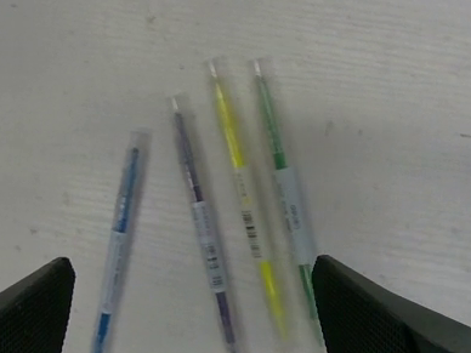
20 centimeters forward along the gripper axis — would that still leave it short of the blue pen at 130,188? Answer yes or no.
no
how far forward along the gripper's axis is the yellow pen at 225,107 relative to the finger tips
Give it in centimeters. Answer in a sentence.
Only counting the approach direction, the yellow pen at 225,107 is forward of the fingertip plane by 10.1 centimeters.
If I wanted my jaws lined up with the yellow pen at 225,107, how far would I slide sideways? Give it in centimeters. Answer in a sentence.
The sideways correction needed to align the end effector with the yellow pen at 225,107 is 1.4 centimeters to the right.
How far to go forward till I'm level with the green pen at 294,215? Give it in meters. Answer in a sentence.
Projected onto the approach axis, the distance from the fingertips to the green pen at 294,215 comes to 0.062 meters.
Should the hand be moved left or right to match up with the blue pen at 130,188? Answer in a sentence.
From the hand's current position, the blue pen at 130,188 is to the left.
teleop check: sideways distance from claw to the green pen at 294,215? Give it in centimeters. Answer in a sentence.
The TCP must translate sideways to align with the green pen at 294,215, by 4.9 centimeters to the right.
